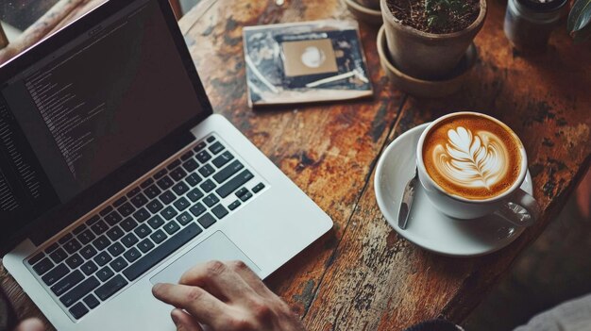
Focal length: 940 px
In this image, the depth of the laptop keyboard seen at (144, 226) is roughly 95.5 cm.
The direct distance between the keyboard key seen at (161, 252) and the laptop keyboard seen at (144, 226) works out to 3.5 cm.
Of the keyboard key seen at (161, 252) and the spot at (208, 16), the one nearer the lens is the keyboard key seen at (161, 252).
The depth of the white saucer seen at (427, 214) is 96.2 cm.
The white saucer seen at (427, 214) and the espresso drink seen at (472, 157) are 7.7 cm apart.
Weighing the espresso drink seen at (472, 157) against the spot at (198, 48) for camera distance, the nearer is the espresso drink seen at (472, 157).
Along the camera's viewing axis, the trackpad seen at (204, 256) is 94.4 cm out.
